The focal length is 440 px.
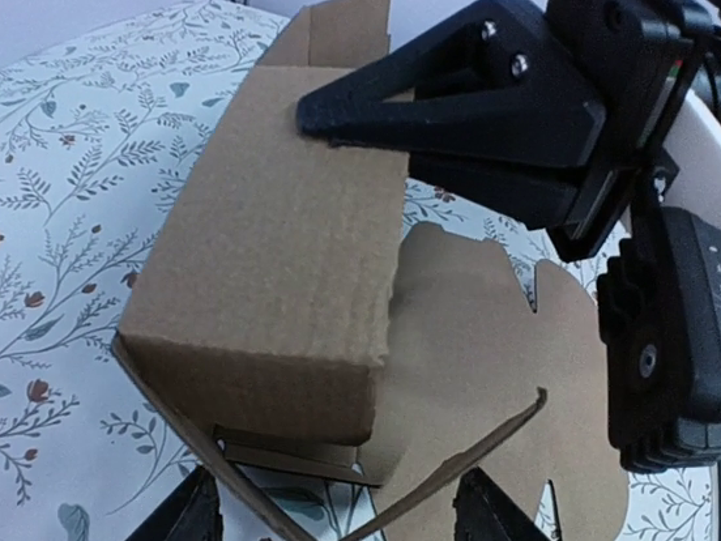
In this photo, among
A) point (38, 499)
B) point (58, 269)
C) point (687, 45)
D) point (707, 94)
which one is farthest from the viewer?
point (58, 269)

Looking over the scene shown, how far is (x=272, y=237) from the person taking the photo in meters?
0.094

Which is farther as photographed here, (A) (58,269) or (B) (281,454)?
(A) (58,269)

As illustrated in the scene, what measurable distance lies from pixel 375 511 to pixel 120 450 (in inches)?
4.31

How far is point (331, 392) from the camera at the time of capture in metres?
0.086

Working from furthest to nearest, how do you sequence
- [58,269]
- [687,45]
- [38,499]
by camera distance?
1. [58,269]
2. [38,499]
3. [687,45]

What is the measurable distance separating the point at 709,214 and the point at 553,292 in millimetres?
212

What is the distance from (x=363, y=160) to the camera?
0.111 meters

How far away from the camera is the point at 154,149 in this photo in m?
0.287

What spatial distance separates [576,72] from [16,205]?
298mm

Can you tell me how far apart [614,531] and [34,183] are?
40.4cm

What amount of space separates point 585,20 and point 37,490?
0.820ft

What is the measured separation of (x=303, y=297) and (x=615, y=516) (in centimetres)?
22.1

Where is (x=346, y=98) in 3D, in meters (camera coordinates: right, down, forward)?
(-0.003, -0.047, 0.115)

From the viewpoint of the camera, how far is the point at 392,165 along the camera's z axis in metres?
0.111

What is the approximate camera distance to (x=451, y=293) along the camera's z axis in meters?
0.267

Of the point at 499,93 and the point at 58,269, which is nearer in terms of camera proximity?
the point at 499,93

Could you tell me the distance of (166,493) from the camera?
0.151m

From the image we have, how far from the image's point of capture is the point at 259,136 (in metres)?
0.114

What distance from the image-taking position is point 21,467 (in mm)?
134

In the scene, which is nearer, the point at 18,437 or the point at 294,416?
the point at 294,416

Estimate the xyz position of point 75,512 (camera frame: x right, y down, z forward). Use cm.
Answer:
(-11.0, 9.6, 13.2)

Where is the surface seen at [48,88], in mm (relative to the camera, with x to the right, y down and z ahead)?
(-281, -165, 311)
